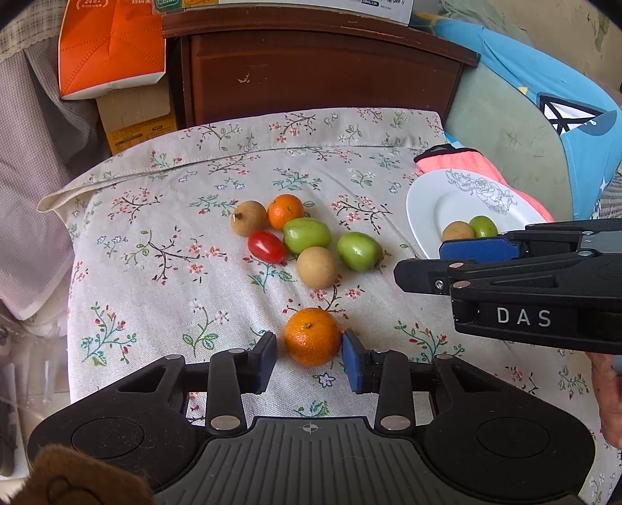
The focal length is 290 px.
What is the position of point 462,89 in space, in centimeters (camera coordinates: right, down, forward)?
(28.2, -33.6, 41.4)

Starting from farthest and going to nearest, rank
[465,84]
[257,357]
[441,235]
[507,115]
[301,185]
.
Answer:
[465,84], [507,115], [301,185], [441,235], [257,357]

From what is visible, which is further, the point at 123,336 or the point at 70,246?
the point at 70,246

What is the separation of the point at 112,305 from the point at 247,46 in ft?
1.013

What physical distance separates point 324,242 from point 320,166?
0.448 ft

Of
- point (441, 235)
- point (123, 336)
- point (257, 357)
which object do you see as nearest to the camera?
point (257, 357)

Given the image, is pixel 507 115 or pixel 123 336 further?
pixel 507 115

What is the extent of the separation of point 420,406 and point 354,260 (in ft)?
0.354

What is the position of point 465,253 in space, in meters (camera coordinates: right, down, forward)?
(0.100, -0.010, 0.170)

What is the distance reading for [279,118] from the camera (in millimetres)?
319

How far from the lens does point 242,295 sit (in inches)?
7.63

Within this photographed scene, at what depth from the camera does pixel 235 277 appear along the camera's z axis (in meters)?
0.202

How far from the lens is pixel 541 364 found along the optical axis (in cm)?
17.4

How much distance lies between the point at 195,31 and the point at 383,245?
300mm

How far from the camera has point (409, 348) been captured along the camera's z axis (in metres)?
0.180

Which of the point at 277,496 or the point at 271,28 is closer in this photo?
the point at 277,496

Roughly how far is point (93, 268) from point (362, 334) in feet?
0.714

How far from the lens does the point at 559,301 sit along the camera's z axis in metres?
0.064

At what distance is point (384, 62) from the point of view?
0.333 metres

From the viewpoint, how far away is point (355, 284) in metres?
0.210

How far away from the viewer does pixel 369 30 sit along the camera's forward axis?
0.906 ft

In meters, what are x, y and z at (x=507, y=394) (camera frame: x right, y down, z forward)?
(0.055, 0.035, 0.062)

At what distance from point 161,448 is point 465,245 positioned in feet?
0.612
